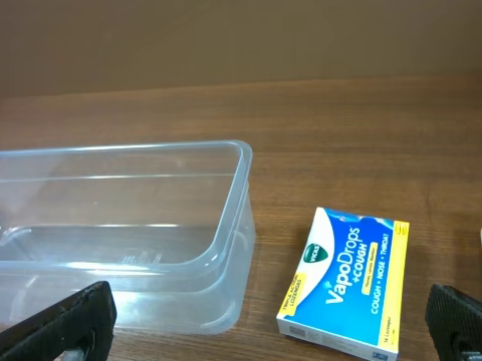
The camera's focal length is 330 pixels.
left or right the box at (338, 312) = right
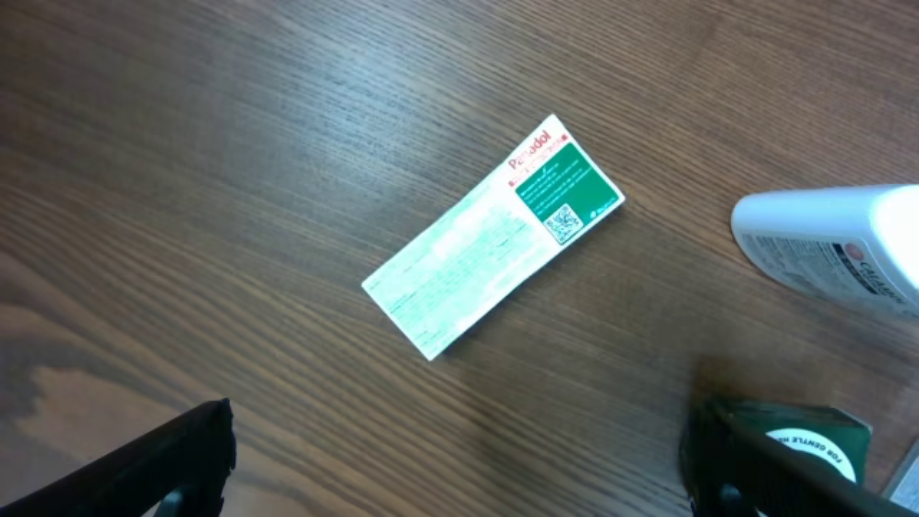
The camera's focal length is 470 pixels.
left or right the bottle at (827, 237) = right
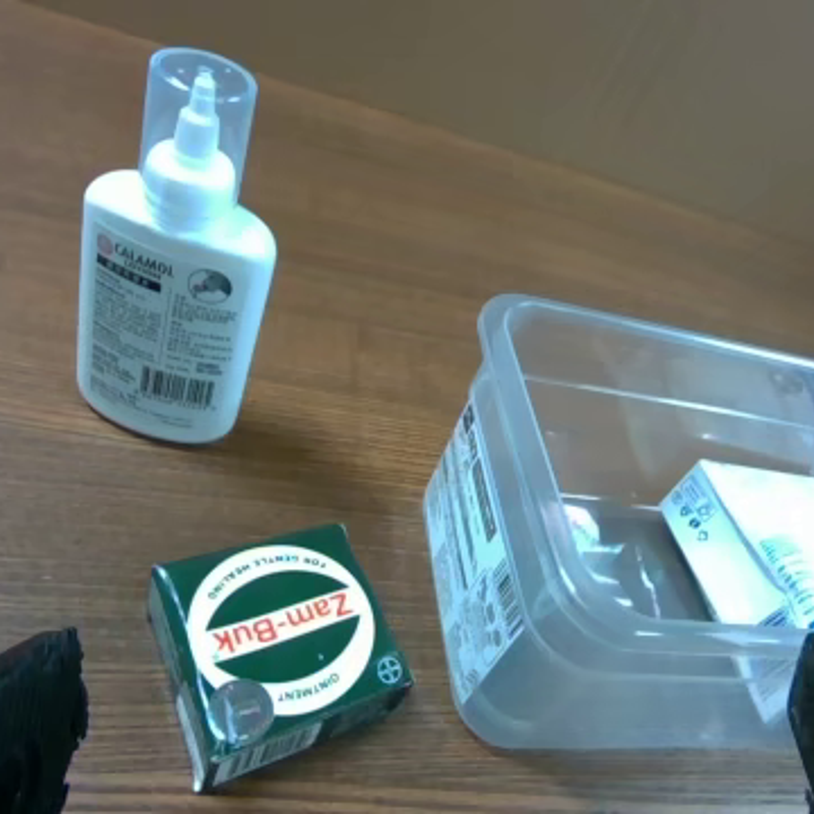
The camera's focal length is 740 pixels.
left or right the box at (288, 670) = left
